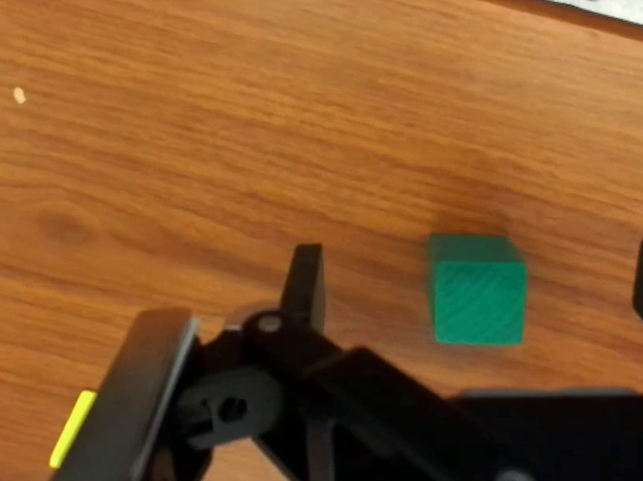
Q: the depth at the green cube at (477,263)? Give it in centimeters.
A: 19.4 cm.
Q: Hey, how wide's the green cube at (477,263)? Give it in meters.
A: 0.033 m.
